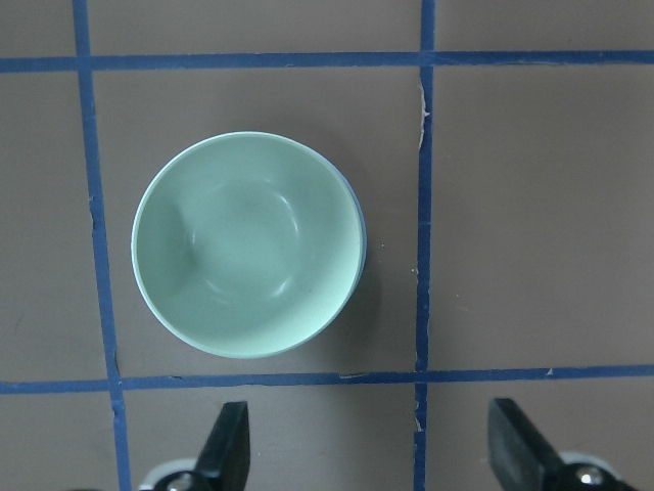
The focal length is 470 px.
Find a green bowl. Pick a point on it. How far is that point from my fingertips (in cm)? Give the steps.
Where the fingertips would meet: pixel (366, 417), depth ≈ 16.0 cm
Green bowl: pixel (248, 232), depth ≈ 33.8 cm
Ahead = object depth − fingertip depth = 33.8 − 16.0 = 17.8 cm
Right of the fingertips ≈ -7.0 cm
Down from the fingertips ≈ -6.8 cm
Total distance = √(ahead² + right² + down²) = √(17.8² + (-7.0)² + (-6.8)²) = 20.3 cm
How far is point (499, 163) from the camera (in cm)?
34.7
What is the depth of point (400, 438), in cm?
38.0
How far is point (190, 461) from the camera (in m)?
0.381
